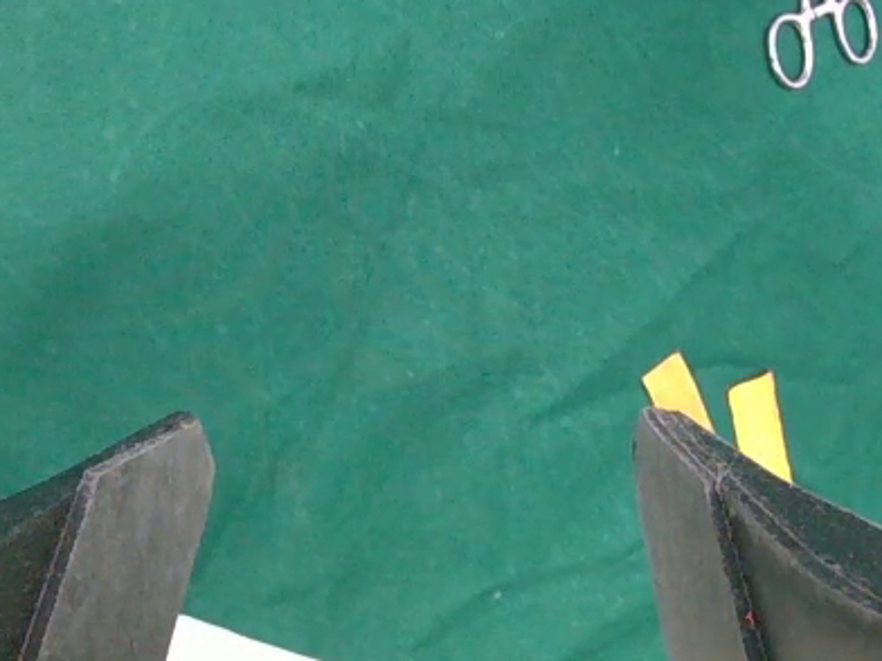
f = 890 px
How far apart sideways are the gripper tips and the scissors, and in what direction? That's 15.8 cm right.
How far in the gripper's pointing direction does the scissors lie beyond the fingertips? Around 24.1 cm forward.
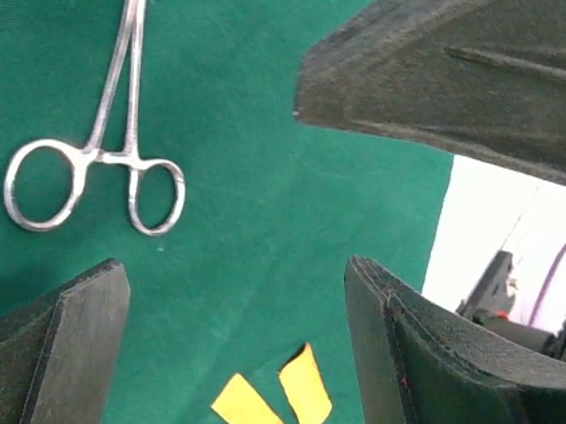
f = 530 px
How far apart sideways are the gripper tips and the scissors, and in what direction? That's 5.0 cm left.
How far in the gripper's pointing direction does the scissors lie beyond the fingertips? Around 3.8 cm forward.
